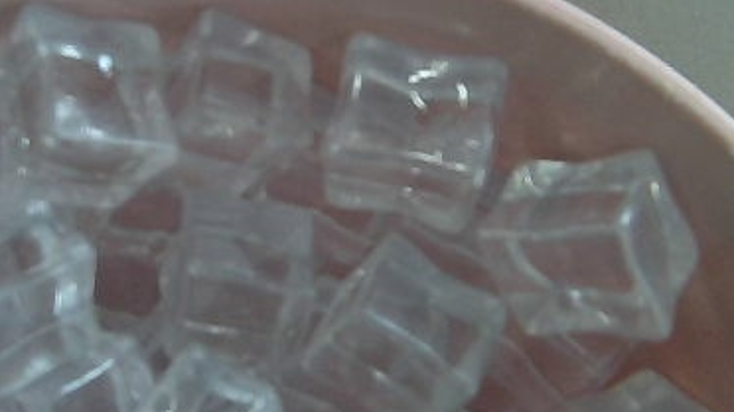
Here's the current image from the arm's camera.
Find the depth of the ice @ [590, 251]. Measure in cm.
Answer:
~14 centimeters
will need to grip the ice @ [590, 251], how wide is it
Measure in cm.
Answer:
~3 centimeters
